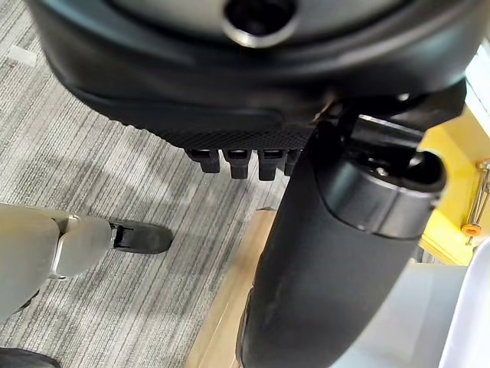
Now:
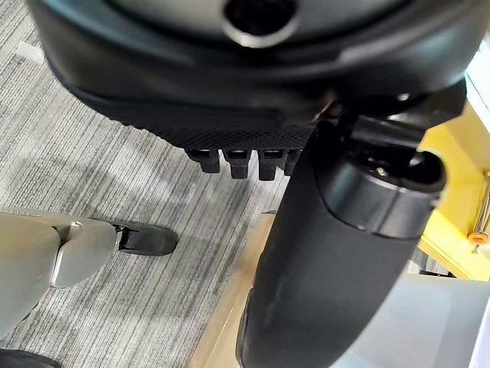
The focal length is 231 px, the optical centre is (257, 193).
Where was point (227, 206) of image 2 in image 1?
[222, 204]
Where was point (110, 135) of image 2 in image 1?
[103, 135]
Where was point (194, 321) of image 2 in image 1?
[191, 318]
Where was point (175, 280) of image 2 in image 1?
[171, 278]
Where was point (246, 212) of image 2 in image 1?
[240, 209]
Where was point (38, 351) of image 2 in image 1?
[36, 349]
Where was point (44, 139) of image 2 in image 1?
[37, 140]
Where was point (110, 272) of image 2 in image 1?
[106, 270]
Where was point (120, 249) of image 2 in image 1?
[115, 247]
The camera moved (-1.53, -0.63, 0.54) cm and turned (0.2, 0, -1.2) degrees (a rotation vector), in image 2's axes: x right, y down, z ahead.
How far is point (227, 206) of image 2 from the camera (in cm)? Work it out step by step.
In image 1: (222, 204)
Lens distortion: small
Corrected for the turn = (222, 204) rotated by (-0.2, 0, 1.2) degrees = (222, 204)
Disparity in x = 222 - 227 = -5 px, too small to triangulate
Estimated depth ≈ 56.2 cm
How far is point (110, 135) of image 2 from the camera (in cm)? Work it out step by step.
In image 1: (103, 135)
Lens distortion: small
Corrected for the turn = (103, 135) rotated by (-0.2, 0, 1.2) degrees = (104, 133)
Disparity in x = 104 - 110 = -6 px, too small to triangulate
Estimated depth ≈ 48.9 cm
